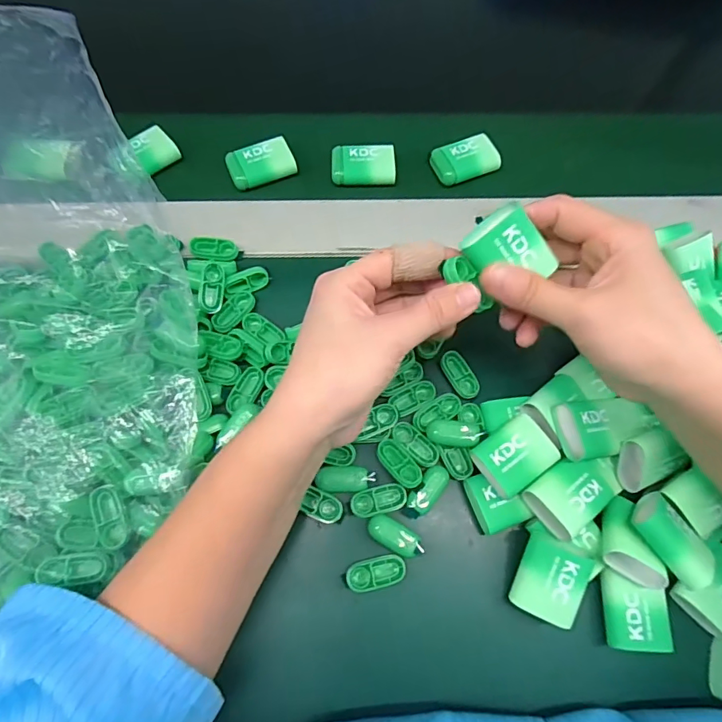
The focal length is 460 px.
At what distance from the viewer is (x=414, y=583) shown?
0.945 ft

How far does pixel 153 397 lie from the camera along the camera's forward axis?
245mm

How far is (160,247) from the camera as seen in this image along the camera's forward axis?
1.065 feet

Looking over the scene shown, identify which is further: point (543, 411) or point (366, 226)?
point (366, 226)

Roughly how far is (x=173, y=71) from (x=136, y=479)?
16.21 inches

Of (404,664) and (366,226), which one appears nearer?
(404,664)

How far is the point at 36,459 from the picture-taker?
0.779 feet

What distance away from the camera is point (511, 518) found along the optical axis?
270mm

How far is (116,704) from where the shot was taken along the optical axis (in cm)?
17.3

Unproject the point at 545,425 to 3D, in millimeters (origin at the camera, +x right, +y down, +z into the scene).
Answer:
(111, 39, 275)

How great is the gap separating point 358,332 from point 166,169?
0.257 metres

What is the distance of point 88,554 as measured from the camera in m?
0.245

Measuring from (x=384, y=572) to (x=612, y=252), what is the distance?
210 mm

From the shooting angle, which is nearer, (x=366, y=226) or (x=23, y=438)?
(x=23, y=438)

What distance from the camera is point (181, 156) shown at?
0.372 m

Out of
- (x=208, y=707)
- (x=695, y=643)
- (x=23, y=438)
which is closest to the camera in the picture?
(x=208, y=707)

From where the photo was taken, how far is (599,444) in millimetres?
264

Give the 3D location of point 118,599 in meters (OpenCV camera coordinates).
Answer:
(-0.104, 0.103, 0.197)

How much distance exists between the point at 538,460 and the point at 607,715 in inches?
5.11

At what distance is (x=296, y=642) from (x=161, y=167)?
35.4 cm

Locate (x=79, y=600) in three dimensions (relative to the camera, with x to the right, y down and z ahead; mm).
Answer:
(-121, 103, 197)

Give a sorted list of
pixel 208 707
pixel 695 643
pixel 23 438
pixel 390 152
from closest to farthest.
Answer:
pixel 208 707 < pixel 23 438 < pixel 695 643 < pixel 390 152

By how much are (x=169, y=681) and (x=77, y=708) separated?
0.033 meters
